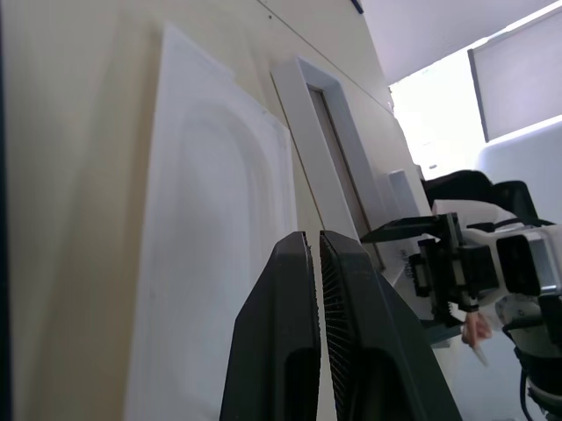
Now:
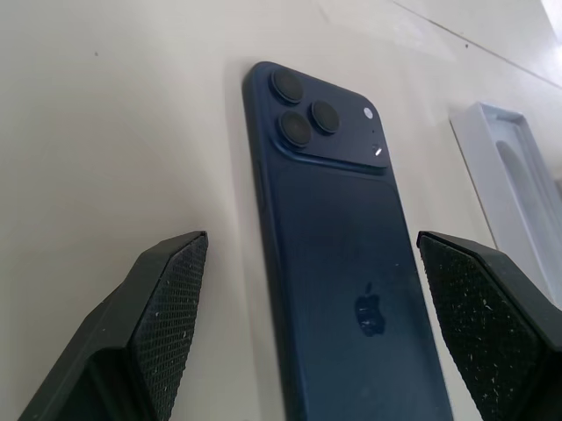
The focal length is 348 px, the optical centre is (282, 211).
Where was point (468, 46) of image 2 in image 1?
[271, 17]
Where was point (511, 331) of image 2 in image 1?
on the gripper
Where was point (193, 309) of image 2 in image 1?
on the gripper
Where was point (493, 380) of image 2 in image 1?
on the gripper
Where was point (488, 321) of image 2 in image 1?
on the gripper
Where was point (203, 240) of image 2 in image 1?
on the gripper
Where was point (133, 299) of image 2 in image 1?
on the gripper
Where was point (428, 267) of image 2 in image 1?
on the gripper
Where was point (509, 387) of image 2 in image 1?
on the gripper
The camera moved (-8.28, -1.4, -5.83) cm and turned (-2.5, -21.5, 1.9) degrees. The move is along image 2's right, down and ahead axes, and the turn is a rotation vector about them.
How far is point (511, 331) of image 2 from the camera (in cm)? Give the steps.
In image 1: it moves with the camera, so can't triangulate
Depth ≈ 6.2 cm
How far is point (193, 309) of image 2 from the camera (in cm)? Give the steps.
In image 1: it moves with the camera, so can't triangulate
Depth ≈ 8.9 cm
